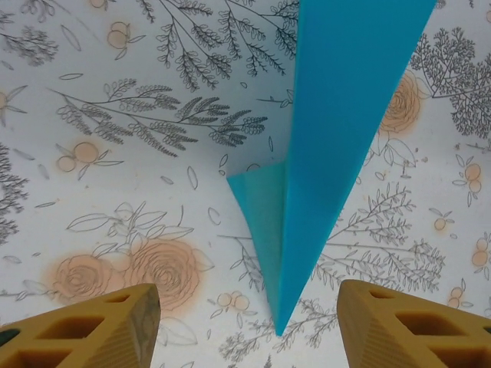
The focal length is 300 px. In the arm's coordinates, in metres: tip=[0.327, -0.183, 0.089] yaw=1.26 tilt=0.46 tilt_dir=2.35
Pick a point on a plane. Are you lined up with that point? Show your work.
Plane: pixel (322, 153)
Going straight down, the gripper lands at: (217, 240)
Gap right in the image ≈ 0.046 m
Gap up in the image ≈ 0.046 m
Image right, in the arm's axes = (cos(yaw), sin(yaw)) = (cos(1.26), sin(1.26)) = (0.306, 0.952)
Image up, in the arm's axes = (-sin(yaw), cos(yaw)) = (-0.952, 0.306)
Move = gap right × image right + gap up × image up = 0.046 × (0.306, 0.952) + 0.046 × (-0.952, 0.306) = (-0.030, 0.058) m
Target = tip + move = (0.327, -0.183) + (-0.030, 0.058) = (0.297, -0.125) m
Distance to move = √((-0.030)² + 0.058²) = 0.065 m
Lined up (within 0.02 m)? 0.065 ≥ 0.02, so no
